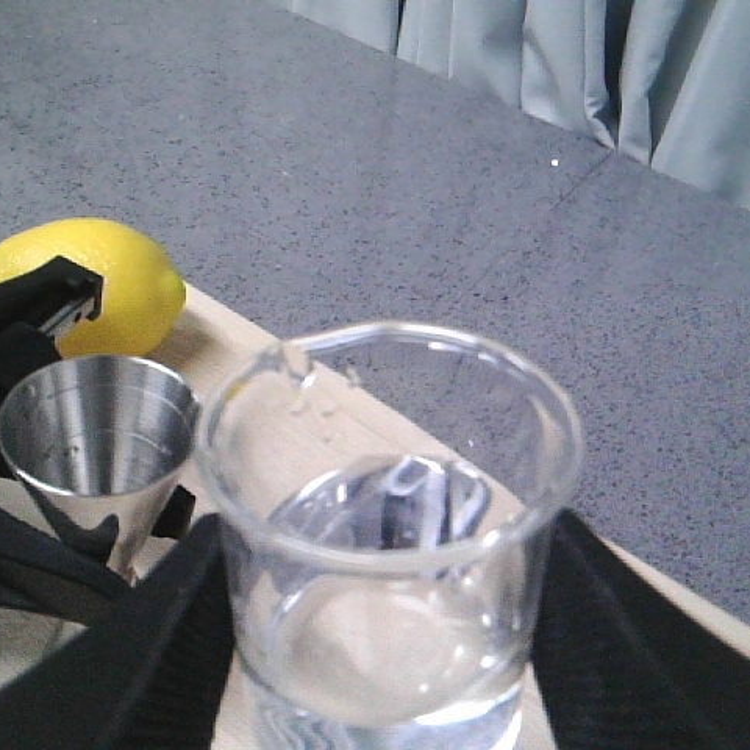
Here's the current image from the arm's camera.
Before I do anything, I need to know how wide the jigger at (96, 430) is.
Around 44 mm

